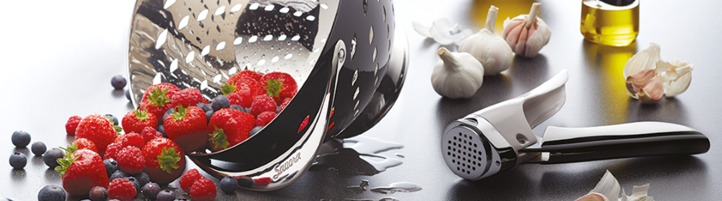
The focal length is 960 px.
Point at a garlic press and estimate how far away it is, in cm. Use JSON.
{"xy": [519, 144], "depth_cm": 63.3}
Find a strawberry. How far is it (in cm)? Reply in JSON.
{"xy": [81, 171], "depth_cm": 63.2}
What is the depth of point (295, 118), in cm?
61.1
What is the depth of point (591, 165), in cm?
66.8
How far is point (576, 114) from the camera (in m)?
0.749
